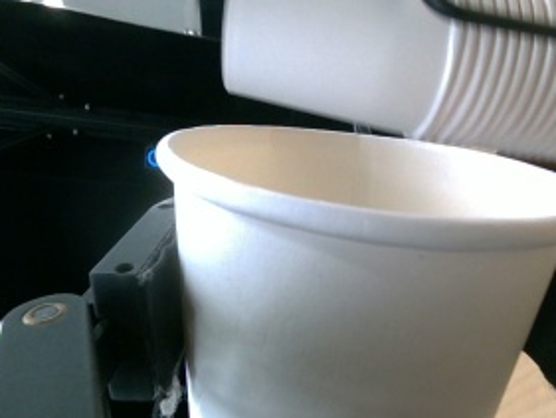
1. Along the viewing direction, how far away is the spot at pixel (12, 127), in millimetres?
1584mm.
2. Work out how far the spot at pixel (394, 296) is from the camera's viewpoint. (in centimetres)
5.0cm.
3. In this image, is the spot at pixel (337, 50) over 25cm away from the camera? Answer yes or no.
No.
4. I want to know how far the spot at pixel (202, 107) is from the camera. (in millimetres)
1525mm.
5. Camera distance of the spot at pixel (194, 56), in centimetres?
137.1cm.
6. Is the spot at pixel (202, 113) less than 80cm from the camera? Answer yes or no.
No.
